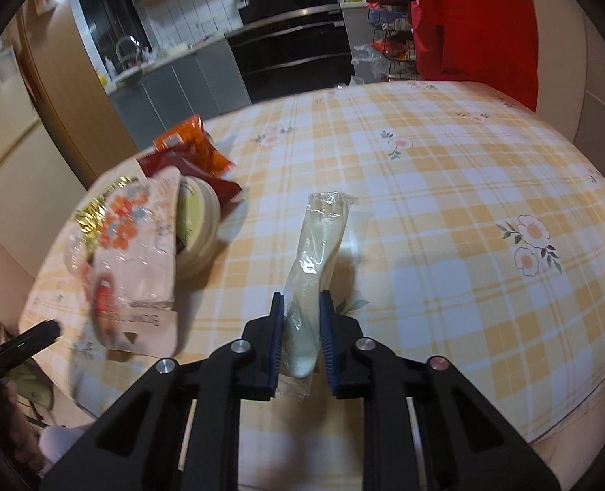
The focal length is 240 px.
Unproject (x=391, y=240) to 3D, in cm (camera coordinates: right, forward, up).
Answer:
(6.8, 17.6, 0.4)

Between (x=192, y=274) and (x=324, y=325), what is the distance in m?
0.15

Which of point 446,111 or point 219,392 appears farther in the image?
point 446,111

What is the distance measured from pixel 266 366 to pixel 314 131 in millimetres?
315

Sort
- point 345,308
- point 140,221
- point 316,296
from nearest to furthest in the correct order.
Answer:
point 316,296, point 345,308, point 140,221

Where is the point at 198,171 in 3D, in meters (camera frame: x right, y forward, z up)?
(-0.106, 0.224, 0.075)

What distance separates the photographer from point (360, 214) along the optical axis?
19.9 centimetres

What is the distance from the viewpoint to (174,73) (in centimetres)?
125.9

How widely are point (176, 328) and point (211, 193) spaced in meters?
0.12

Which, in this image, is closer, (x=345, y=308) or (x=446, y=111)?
(x=345, y=308)

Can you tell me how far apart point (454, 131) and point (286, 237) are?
264 millimetres

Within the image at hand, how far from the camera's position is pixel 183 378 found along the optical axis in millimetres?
65

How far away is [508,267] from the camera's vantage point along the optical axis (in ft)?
0.43

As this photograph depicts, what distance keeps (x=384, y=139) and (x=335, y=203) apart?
0.17 metres

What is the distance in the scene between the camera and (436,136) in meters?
0.25

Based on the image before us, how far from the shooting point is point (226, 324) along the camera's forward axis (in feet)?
0.54

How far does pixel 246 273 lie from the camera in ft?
0.62

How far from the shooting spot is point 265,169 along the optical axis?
280 millimetres

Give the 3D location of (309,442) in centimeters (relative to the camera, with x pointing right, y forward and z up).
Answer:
(0.4, 10.4, -11.2)

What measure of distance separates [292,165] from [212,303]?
176mm

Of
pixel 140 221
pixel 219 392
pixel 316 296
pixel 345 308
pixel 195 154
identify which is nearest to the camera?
pixel 219 392

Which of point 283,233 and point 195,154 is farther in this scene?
point 195,154

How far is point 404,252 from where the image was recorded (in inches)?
6.55
